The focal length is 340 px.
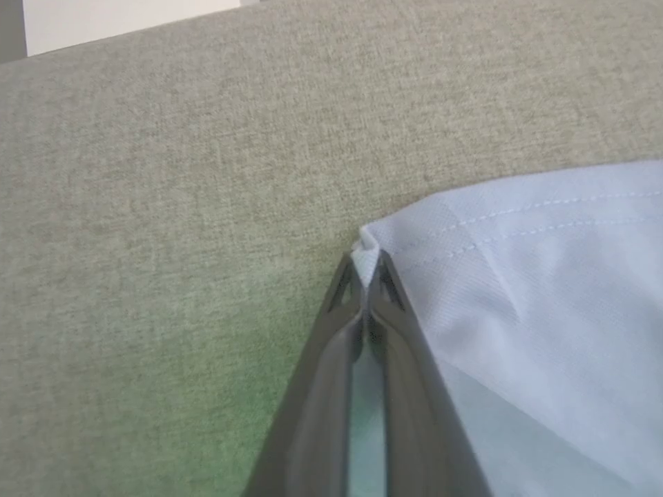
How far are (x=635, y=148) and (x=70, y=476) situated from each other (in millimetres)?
197

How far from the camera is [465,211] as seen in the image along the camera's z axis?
10.0cm

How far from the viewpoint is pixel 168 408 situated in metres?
0.098

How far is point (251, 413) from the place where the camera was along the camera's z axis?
0.316ft

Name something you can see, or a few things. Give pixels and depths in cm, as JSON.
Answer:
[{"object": "sleeve", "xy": [568, 275], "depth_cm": 9.9}]

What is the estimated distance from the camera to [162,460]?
98mm

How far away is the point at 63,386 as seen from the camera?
0.331 feet

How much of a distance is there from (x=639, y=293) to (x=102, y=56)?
19.1 centimetres

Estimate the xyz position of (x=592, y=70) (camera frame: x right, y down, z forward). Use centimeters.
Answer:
(8.3, -5.7, 9.8)

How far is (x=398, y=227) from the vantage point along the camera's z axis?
9.9cm

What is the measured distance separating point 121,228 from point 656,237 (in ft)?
0.542

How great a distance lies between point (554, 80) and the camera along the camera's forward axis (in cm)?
9.8

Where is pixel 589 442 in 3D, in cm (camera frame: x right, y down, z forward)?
(7.6, 5.7, 9.3)

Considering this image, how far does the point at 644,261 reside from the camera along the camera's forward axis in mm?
97

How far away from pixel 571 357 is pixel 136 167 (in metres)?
0.144
